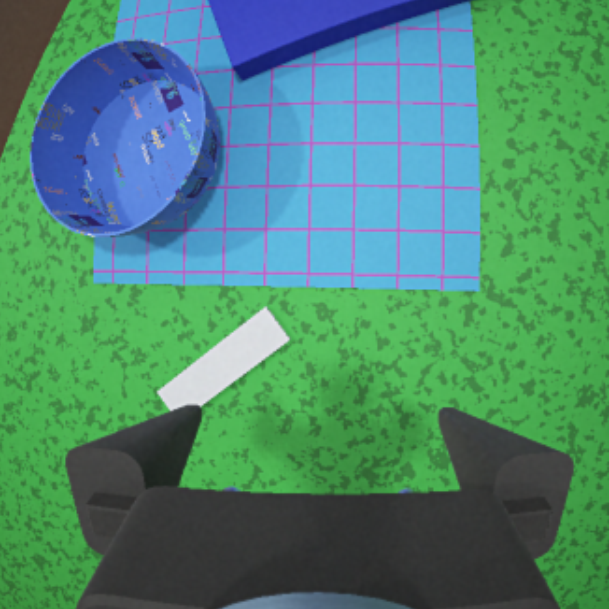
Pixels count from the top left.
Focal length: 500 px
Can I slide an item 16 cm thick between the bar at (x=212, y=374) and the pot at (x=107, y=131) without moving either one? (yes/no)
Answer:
no
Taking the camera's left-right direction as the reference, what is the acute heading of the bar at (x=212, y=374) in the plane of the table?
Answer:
37 degrees
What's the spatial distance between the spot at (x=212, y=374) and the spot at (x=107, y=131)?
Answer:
22 cm
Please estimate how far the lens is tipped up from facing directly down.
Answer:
10 degrees
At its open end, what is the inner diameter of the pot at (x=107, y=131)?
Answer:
14 cm
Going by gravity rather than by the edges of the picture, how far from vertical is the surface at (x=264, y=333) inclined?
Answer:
90 degrees
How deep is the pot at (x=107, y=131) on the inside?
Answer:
6 cm
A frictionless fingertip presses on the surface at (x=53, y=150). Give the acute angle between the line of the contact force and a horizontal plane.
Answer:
8 degrees
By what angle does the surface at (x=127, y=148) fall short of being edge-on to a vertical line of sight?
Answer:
90 degrees
